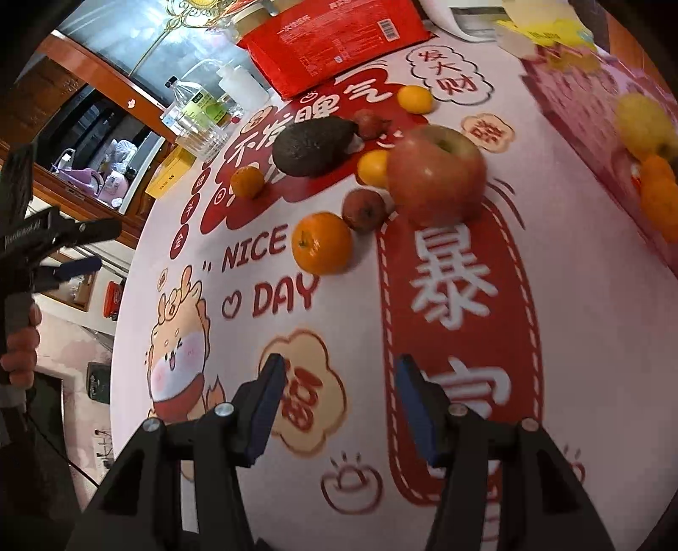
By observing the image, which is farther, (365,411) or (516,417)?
(365,411)

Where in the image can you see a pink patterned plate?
(593, 127)

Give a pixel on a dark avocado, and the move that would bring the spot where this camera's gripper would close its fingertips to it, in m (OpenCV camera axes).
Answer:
(313,146), offset (-0.024, -0.164, 0.072)

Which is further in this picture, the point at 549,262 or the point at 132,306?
the point at 132,306

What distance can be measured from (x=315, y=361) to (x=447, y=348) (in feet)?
0.294

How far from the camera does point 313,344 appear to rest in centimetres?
18.1

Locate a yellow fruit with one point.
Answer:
(646, 122)

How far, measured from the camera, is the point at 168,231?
40.5 centimetres

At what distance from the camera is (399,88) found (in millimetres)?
237

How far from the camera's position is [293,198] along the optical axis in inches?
9.66

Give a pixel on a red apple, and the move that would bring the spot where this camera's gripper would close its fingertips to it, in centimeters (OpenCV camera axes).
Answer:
[437,173], offset (5.1, -10.0, -0.8)

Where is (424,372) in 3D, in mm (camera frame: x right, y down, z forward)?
(50, 47, 140)

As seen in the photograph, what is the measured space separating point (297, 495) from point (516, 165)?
298 millimetres

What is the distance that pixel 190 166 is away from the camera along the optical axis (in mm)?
480

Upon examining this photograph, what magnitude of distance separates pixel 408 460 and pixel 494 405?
0.059 metres

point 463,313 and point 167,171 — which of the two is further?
point 167,171

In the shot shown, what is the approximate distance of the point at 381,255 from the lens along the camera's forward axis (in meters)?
0.179

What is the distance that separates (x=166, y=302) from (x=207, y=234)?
12.0 cm

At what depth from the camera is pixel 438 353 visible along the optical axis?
0.460 feet

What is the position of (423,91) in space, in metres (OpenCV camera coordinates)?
(0.079, -0.191, 0.183)

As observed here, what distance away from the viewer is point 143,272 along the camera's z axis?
0.422m
